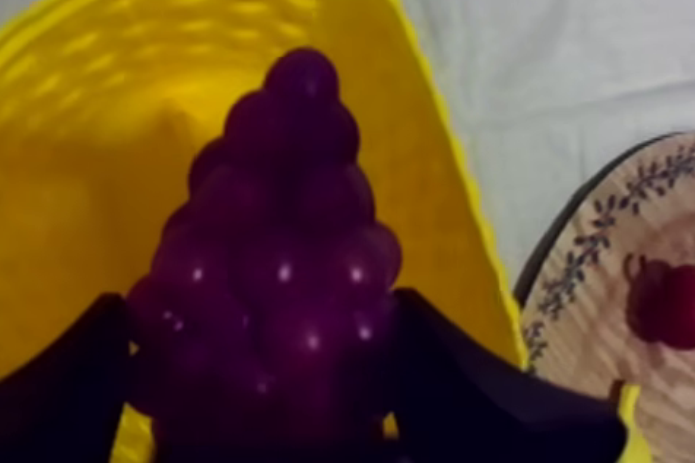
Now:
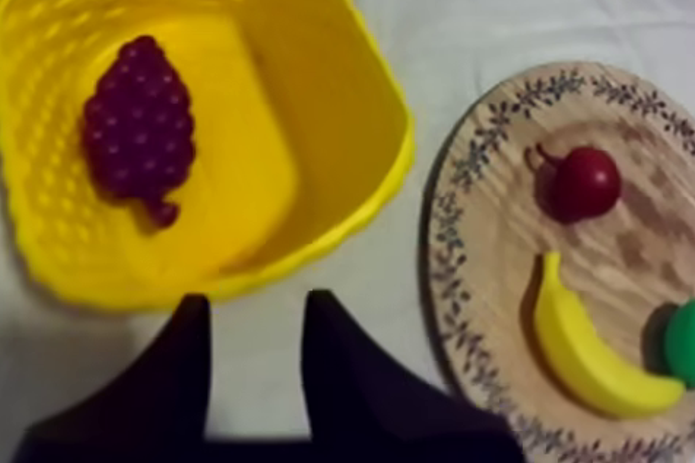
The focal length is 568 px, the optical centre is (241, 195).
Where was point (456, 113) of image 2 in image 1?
[552, 208]
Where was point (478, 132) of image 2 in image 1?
[578, 240]
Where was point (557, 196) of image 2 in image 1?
[648, 314]
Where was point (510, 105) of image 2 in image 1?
[618, 200]
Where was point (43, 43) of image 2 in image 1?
[20, 147]
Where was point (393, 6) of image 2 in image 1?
[487, 49]
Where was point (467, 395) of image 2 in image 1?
out of view
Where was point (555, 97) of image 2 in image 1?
[668, 183]
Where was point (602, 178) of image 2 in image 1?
out of view
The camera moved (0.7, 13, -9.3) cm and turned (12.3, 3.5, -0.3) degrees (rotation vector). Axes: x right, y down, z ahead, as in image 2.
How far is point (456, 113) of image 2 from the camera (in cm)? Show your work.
Match in image 1: (552, 208)
Lens distortion: too large to triangulate
Depth ≈ 38.7 cm
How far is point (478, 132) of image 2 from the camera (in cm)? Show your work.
Match in image 1: (578, 240)
Lens distortion: too large to triangulate
Depth ≈ 37.1 cm
